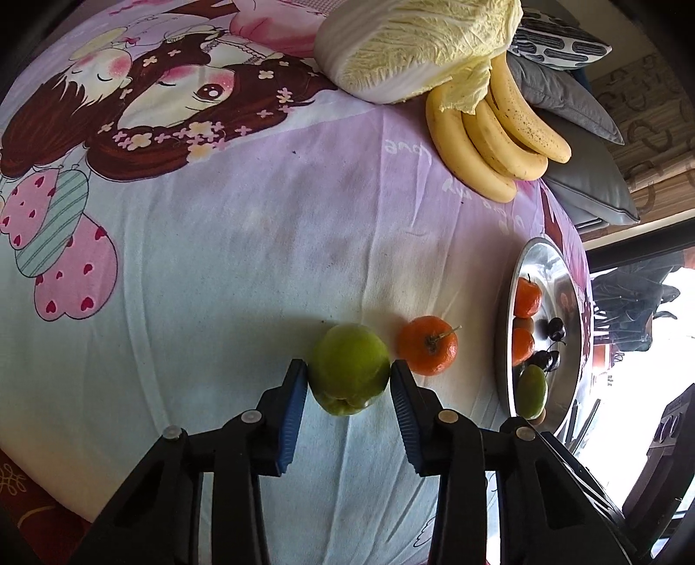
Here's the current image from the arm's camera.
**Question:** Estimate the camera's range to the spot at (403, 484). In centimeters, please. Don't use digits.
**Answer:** fifteen centimetres

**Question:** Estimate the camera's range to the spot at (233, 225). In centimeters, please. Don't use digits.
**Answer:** thirteen centimetres

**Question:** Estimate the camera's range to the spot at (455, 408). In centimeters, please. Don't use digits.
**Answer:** eighteen centimetres

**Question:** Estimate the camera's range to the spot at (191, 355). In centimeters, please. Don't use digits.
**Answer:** eleven centimetres

